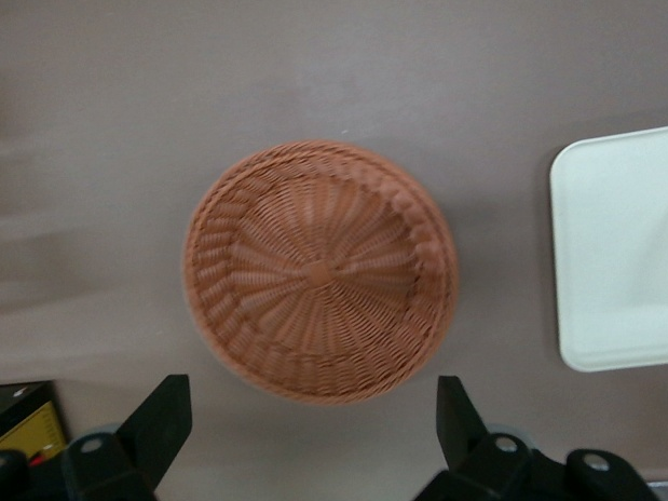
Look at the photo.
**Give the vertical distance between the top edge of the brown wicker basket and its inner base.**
Approximately 4.7 cm.

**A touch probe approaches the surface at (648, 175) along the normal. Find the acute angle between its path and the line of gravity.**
Approximately 0 deg.

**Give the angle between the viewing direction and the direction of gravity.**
Approximately 16 deg.

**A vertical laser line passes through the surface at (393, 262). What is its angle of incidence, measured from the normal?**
Approximately 4 deg.

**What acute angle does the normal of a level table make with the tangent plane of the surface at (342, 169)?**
Approximately 27 deg.

